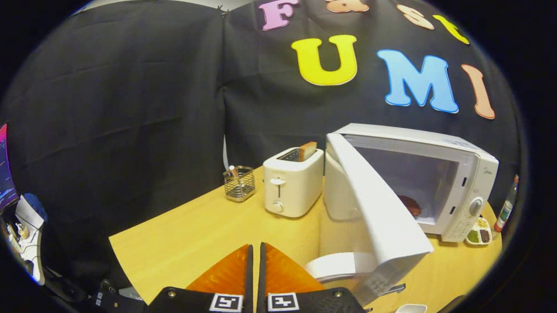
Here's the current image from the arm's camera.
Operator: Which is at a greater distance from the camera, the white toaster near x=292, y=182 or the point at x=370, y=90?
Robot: The point at x=370, y=90
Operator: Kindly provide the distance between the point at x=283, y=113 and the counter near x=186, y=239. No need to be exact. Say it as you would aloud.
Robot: Seventy-three centimetres
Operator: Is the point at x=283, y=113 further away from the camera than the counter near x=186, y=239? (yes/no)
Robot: Yes
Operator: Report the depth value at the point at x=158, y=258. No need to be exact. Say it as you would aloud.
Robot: Twenty-eight centimetres
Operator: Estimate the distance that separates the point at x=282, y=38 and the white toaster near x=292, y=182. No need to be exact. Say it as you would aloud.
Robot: Eighty-six centimetres
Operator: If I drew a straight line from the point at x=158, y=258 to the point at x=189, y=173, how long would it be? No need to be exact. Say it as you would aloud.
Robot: Sixty-three centimetres
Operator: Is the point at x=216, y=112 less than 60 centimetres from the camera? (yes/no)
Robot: No
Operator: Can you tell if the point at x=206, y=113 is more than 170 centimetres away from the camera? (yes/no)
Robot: No
